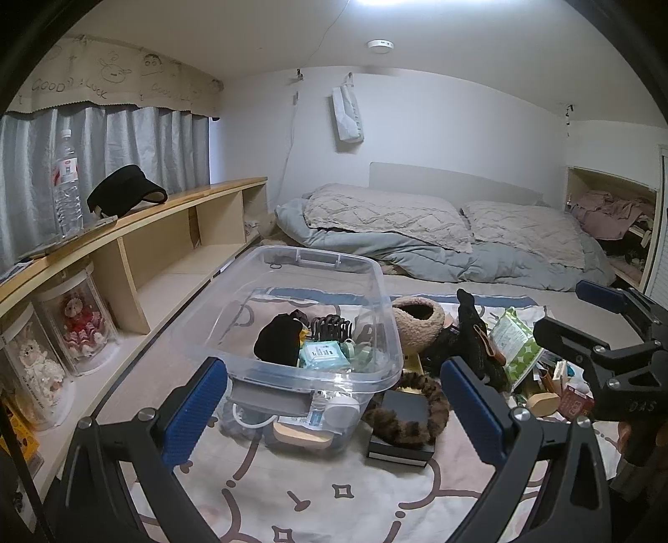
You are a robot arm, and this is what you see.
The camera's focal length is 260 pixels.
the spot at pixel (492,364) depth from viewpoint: 38.8 centimetres.
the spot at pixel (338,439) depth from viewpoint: 32.7 centimetres.
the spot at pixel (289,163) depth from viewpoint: 125.2 centimetres.
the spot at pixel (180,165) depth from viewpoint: 91.8 centimetres.
